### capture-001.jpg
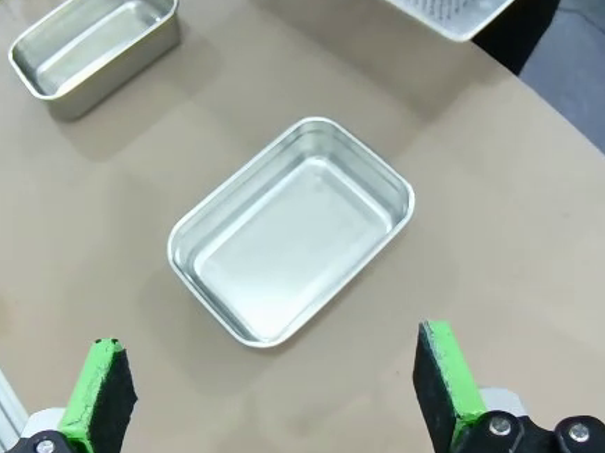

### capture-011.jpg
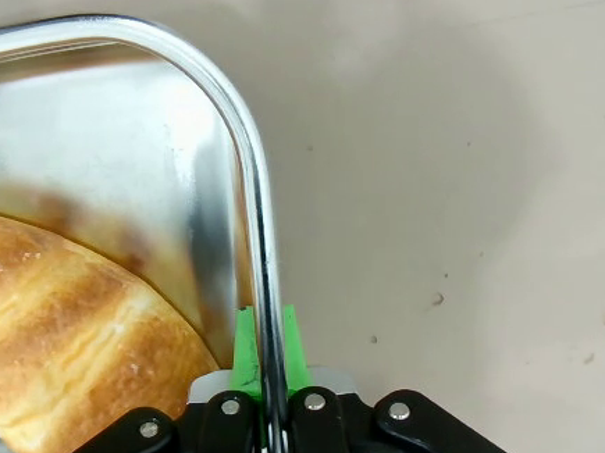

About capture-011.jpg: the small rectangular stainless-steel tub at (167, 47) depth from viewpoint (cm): 10.4
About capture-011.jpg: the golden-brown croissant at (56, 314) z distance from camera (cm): 11.8
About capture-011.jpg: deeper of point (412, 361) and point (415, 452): point (412, 361)
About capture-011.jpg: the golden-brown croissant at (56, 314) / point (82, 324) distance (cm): 0.7
